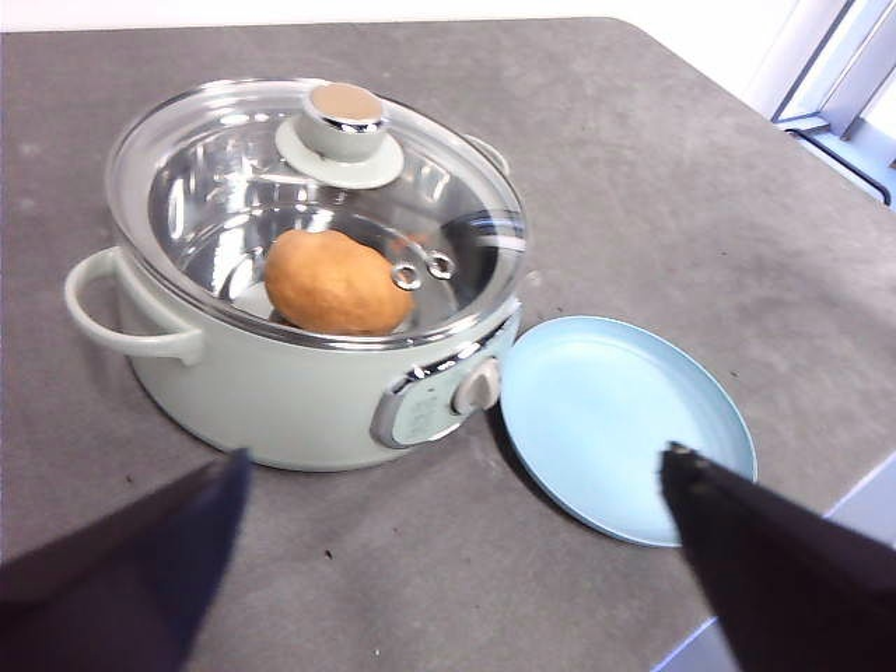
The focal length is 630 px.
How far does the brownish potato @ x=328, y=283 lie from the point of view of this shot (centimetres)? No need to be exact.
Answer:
It's about 38 centimetres away.
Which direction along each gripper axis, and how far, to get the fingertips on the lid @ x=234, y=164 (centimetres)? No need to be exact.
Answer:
The fingertips need to go 14 centimetres to the left, 3 centimetres up and 30 centimetres forward.
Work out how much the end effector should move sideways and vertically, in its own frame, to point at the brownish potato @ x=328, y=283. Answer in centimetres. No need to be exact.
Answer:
In the gripper's frame, pointing the fingers straight at the brownish potato @ x=328, y=283 calls for a shift of 8 centimetres to the left and 3 centimetres down.
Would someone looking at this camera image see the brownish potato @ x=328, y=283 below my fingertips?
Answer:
No.
